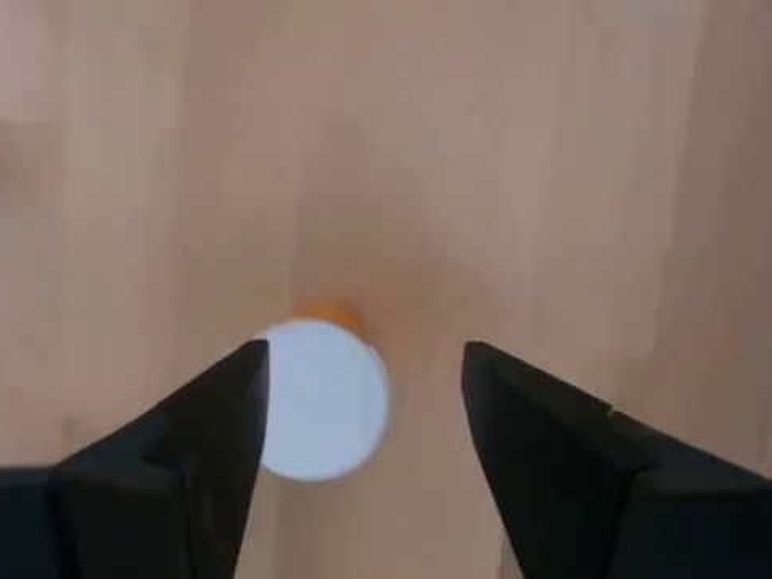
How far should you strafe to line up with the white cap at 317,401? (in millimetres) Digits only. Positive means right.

-12

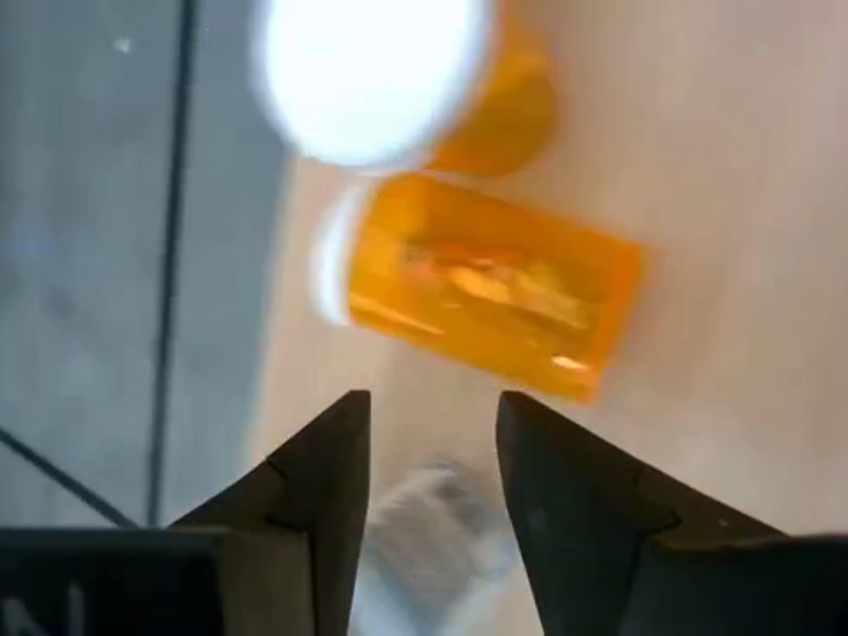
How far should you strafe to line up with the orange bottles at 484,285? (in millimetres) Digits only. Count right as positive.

17

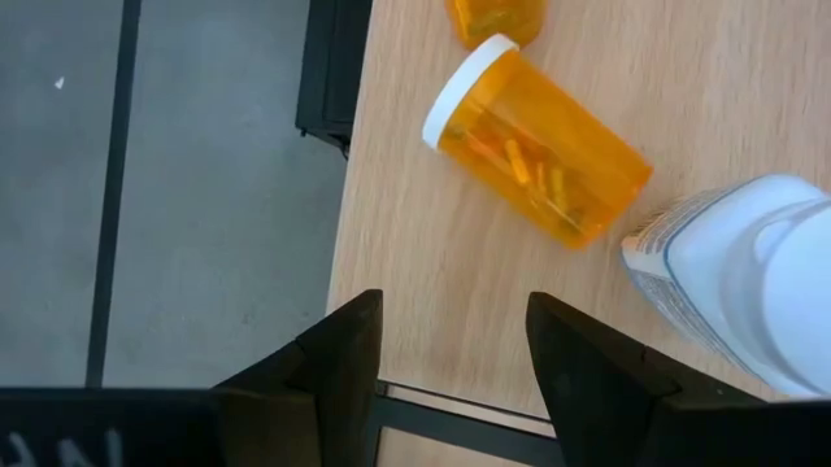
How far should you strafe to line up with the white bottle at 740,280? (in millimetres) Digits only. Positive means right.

56

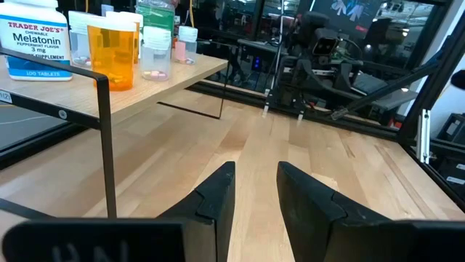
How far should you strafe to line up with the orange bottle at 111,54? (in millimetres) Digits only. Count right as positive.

-142

